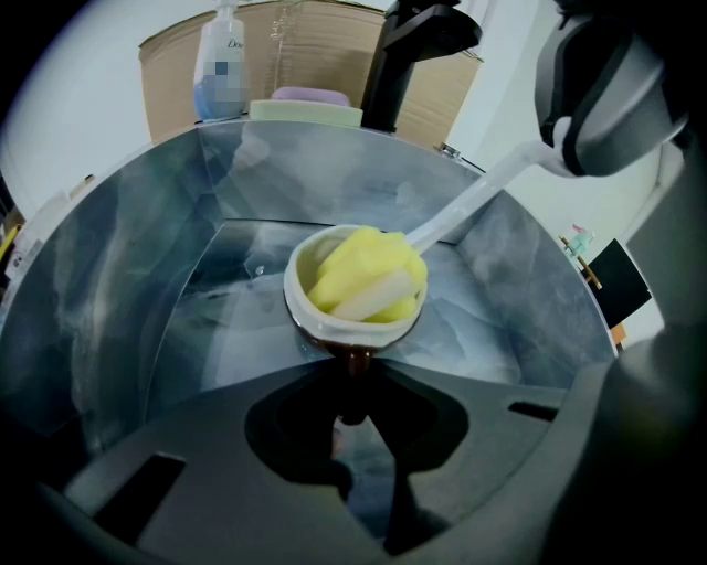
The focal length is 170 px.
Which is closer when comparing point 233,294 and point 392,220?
point 233,294

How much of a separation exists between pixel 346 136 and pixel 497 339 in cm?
30.3

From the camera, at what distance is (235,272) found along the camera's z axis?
16.3 centimetres

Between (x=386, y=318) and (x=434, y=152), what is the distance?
0.195 meters

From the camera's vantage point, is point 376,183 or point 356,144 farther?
point 376,183

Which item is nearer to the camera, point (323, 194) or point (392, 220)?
point (323, 194)

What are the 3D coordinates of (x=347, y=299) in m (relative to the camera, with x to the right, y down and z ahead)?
(-0.003, 0.011, 0.100)

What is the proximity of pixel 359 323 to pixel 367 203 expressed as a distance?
174 mm

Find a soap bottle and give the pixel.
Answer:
(218, 72)

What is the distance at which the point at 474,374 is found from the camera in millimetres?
140

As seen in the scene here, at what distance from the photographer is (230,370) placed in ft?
0.354

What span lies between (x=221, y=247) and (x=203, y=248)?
0.024 metres

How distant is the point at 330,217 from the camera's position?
0.227 meters

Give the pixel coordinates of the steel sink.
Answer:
[132,286]

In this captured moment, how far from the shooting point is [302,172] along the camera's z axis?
16.9 centimetres

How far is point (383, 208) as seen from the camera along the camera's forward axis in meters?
0.217

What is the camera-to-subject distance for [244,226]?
0.680 feet

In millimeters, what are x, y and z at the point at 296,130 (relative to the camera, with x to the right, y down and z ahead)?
(-57, -152, 129)

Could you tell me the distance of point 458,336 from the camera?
0.548 feet
